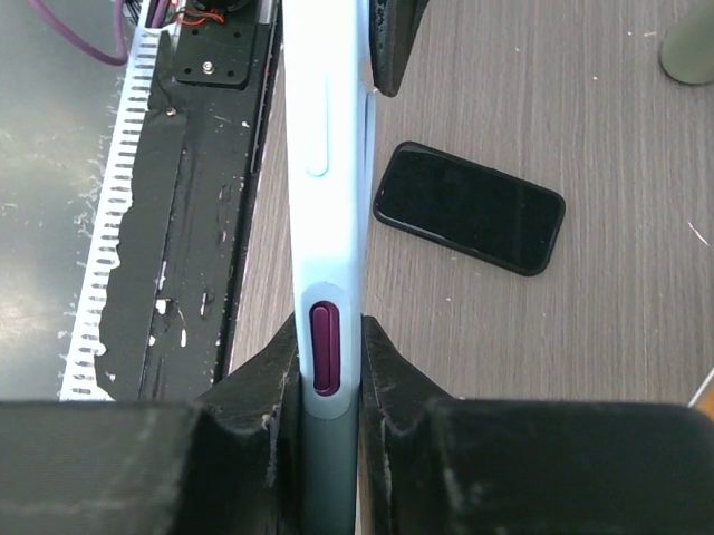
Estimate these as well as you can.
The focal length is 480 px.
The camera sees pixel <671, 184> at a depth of 16.3 inches.
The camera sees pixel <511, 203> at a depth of 15.9 inches.
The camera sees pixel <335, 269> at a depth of 3.4 inches.
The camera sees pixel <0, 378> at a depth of 15.5 inches.
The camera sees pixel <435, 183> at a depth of 16.1 inches.
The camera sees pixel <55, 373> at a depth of 15.5 inches.
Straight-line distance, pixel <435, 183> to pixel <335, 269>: 13.4 inches.
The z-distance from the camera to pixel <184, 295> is 16.0 inches.
